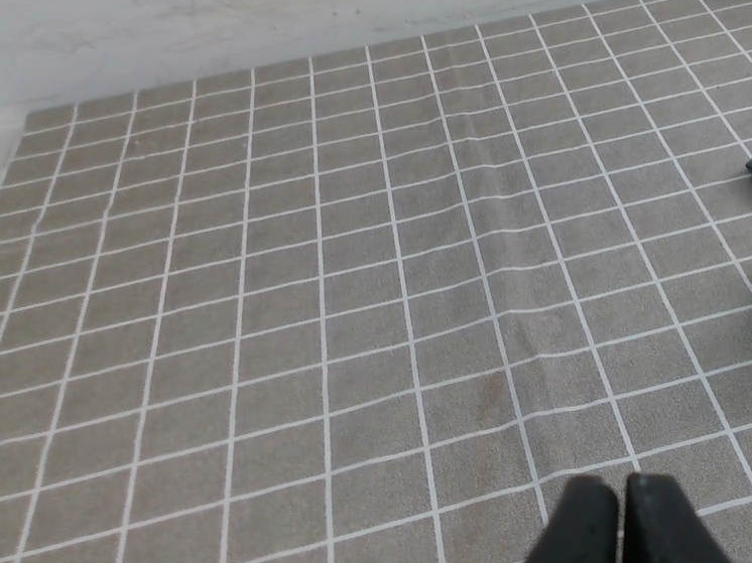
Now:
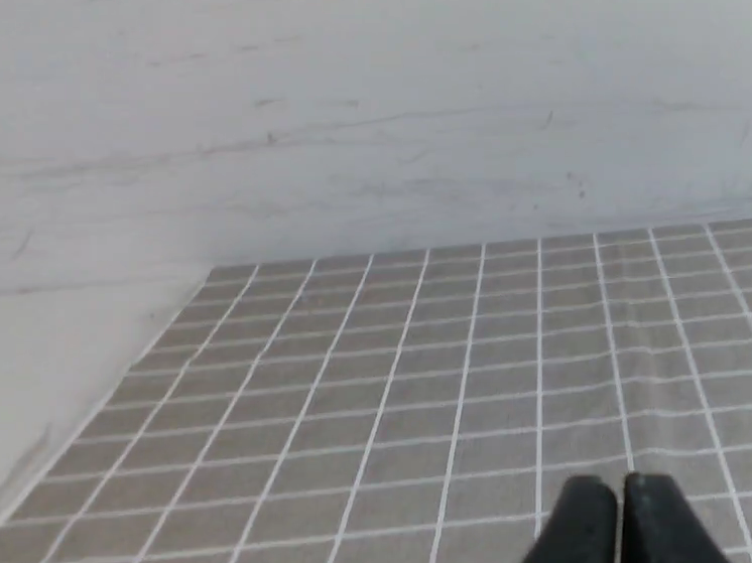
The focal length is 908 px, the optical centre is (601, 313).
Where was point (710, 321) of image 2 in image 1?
[543, 129]
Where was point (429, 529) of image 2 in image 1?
[315, 366]
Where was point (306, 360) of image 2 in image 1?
[155, 211]
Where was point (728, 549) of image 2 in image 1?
[573, 349]
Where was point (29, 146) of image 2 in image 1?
out of view
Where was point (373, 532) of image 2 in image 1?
[264, 375]
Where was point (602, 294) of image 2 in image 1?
[439, 108]
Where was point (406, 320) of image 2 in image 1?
[247, 156]
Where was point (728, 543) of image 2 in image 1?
[573, 344]
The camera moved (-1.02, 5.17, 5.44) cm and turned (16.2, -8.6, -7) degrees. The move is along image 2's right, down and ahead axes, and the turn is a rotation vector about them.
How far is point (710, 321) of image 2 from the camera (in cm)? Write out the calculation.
In image 1: (543, 129)
Lens distortion: small
Corrected for the turn = (543, 129) rotated by (-16.2, 8.6, 7) degrees = (687, 391)
Parallax in y = 391 - 321 = 70 px
Pixels from centre = 391 - 313 = 78 px
Depth = (focal length * move down - pixels from centre * move ahead) / parallax = (908 * 5.17 - 78 * 5.44) / 70 = (4694.36 - 424.32) / 70 = 4270.04 / 70 = 61.0 cm
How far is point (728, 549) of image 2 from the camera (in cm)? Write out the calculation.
In image 1: (573, 349)
Lens distortion: small
Corrected for the turn = (573, 349) rotated by (-16.2, 8.6, 7) degrees = (692, 622)
Parallax in y = 622 - 549 = 73 px
Pixels from centre = 622 - 313 = 309 px
Depth = (focal length * move down - pixels from centre * move ahead) / parallax = (908 * 5.17 - 309 * 5.44) / 73 = (4694.36 - 1680.96) / 73 = 3013.4 / 73 = 41.3 cm
